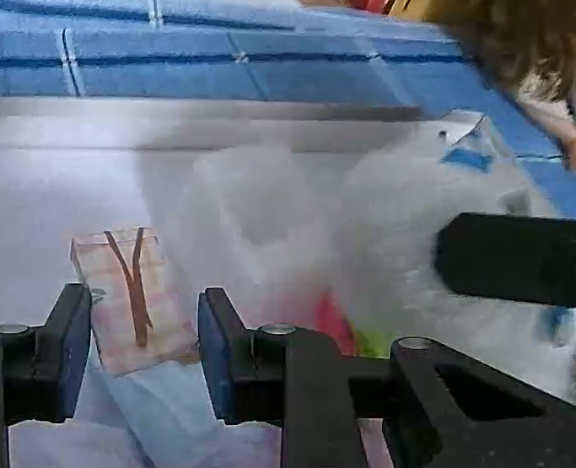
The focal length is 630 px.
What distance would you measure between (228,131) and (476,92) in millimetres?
242

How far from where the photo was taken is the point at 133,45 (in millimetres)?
348

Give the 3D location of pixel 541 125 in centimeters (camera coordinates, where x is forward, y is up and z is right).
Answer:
(46.0, 7.7, 20.2)

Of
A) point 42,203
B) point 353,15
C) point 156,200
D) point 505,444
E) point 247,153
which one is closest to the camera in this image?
point 505,444

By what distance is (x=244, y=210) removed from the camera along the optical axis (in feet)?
0.955

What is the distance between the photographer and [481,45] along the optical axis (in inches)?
18.47

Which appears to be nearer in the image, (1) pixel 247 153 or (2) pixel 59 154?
(2) pixel 59 154

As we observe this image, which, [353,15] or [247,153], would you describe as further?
[353,15]

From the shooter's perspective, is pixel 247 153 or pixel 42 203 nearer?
pixel 42 203

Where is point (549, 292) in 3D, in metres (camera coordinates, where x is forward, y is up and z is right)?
(0.128, -0.014, 0.057)

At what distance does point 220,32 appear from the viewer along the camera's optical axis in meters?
0.386

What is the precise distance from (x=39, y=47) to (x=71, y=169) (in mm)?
100

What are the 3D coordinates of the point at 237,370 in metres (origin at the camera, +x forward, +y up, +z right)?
(0.103, -0.023, -0.008)

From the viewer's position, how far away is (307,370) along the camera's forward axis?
9.3 centimetres

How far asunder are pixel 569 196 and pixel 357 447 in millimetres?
401

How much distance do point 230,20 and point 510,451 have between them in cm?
37.3

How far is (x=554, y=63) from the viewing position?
1.432 ft

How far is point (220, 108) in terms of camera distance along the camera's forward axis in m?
0.292

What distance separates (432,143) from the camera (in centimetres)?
36.6

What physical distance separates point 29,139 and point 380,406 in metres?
0.216

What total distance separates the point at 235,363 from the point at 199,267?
0.527ft

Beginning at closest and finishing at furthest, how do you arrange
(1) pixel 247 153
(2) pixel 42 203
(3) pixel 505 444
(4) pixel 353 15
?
(3) pixel 505 444
(2) pixel 42 203
(1) pixel 247 153
(4) pixel 353 15

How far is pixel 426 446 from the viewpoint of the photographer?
3.16 inches
